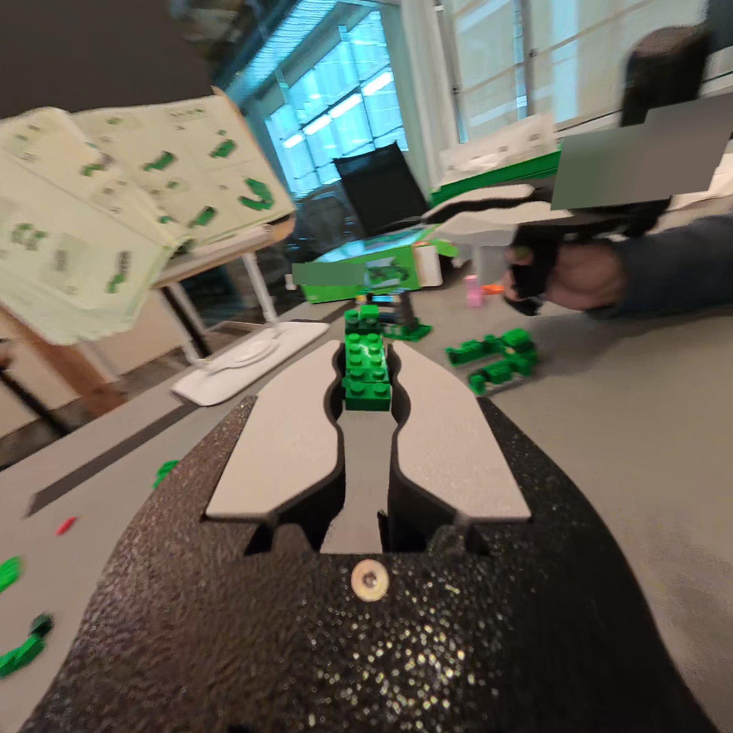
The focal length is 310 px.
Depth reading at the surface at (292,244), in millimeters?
3667
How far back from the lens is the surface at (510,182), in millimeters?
271
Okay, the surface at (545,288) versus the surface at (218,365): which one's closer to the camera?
surface at (545,288)
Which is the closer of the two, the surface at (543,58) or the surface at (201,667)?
surface at (201,667)
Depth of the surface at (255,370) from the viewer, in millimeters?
437
